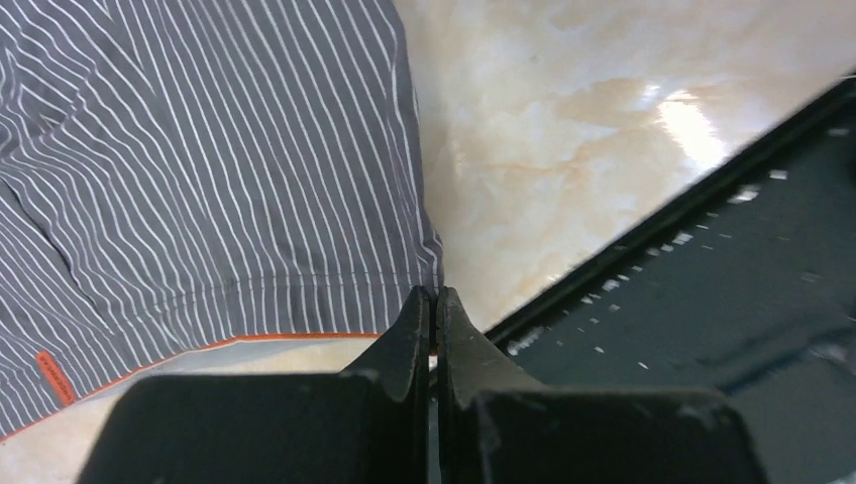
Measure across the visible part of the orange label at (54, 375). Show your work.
Physical size ≈ 3.1 cm
Opposite edges: (40, 352), (72, 403)
Apparent size = sqrt((72 - 40)^2 + (403 - 352)^2) = 60 px
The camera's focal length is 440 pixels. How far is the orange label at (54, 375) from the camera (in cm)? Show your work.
Distance = focal length * physical size / apparent size = 440 * 3.1 / 60 = 22.7 cm
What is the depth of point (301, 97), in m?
0.167
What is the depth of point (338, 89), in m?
0.164
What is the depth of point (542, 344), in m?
0.176
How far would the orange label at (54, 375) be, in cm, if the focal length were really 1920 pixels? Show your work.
Distance = focal length * physical size / apparent size = 1920 * 3.1 / 60 = 99.2 cm
